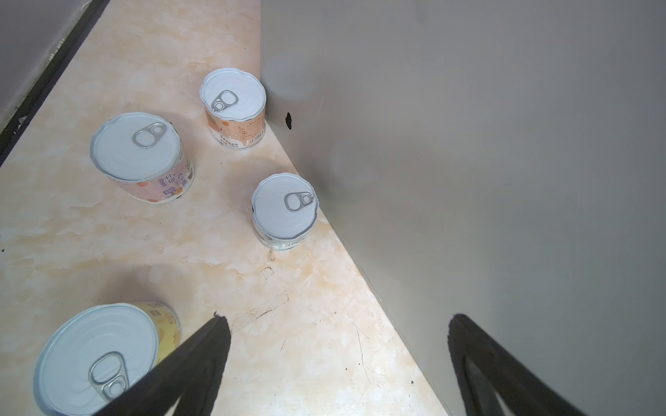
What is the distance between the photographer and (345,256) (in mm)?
323

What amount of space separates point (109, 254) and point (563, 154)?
0.375m

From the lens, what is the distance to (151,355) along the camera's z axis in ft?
0.615

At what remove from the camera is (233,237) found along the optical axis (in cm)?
28.9

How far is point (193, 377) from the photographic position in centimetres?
7.8

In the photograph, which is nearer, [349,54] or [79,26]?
[349,54]

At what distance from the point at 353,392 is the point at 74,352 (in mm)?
261

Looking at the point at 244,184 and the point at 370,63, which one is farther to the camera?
the point at 244,184

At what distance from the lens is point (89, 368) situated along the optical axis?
17.5cm

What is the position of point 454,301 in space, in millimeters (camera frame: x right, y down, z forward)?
(95, 78, 187)

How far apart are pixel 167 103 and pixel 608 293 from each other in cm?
44.3

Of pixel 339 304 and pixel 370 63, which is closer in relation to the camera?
pixel 370 63

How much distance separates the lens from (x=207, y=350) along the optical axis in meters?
0.083

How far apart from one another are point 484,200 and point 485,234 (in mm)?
22

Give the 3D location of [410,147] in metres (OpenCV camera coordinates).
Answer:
(0.049, -0.031, 0.156)

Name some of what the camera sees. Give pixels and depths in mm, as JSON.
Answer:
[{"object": "floor", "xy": [108, 252], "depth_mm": 247}, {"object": "peach can", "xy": [232, 95], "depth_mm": 285}, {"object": "counter", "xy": [326, 305], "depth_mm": 295}, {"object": "pink can", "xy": [139, 147], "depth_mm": 234}, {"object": "yellow can", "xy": [97, 356], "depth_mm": 178}]

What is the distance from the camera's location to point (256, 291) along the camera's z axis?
0.277m

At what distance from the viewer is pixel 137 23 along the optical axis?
345 mm
